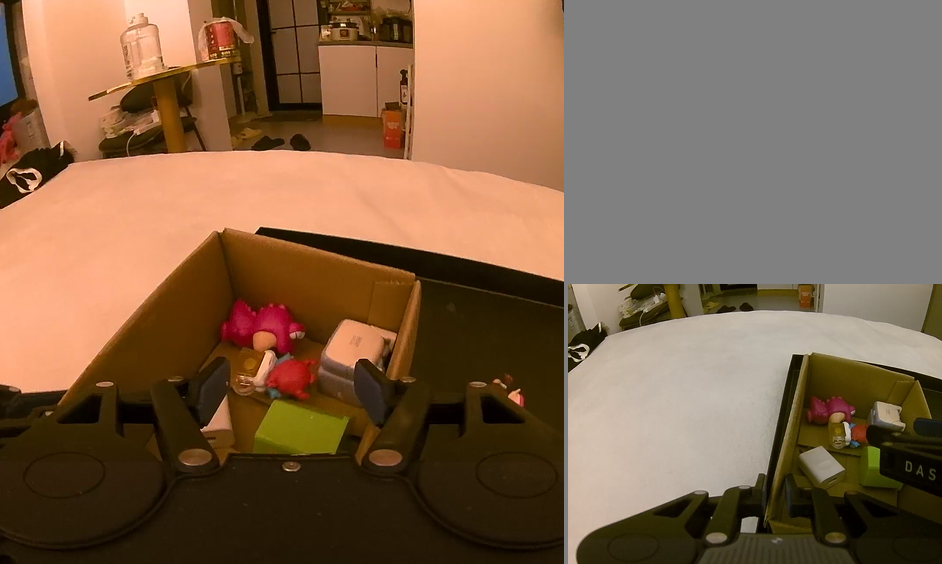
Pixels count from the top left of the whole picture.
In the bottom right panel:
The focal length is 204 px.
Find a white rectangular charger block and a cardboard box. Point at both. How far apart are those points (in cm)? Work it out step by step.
White rectangular charger block: pixel (821, 466), depth ≈ 21.2 cm
Cardboard box: pixel (855, 377), depth ≈ 23.3 cm
Offset in the image plane ≈ 11.7 cm
Depth offset = 23.3 - 21.2 = 2.1 cm
Total distance = sqrt(offset in the image plane^2 + depth offset^2) = sqrt(11.7^2 + 2.1^2) = 11.9 cm
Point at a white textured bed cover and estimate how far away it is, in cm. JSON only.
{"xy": [683, 390], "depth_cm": 35.5}
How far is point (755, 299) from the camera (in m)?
2.08
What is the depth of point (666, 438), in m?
0.28
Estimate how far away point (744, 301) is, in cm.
203.5
